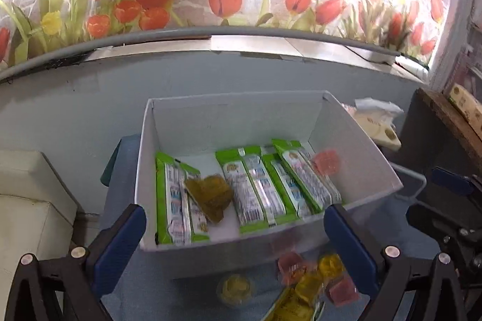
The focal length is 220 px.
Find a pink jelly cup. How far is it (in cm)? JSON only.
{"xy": [327, 162], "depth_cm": 31.9}
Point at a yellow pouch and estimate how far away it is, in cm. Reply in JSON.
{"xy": [289, 316], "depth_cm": 17.8}
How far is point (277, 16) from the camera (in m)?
0.36
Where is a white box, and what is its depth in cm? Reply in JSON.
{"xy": [360, 153], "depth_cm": 27.6}
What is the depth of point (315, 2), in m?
0.35
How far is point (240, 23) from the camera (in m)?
0.36
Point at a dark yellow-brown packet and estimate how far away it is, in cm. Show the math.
Location: (210, 193)
Endpoints: (197, 204), (227, 182)
Size in the image = √((227 − 197)² + (204 − 182)²) = 37 px
True size ≈ 4.9 cm
Depth = focal length × true size / size in the image = 220 × 4.9 / 37 = 29.1 cm
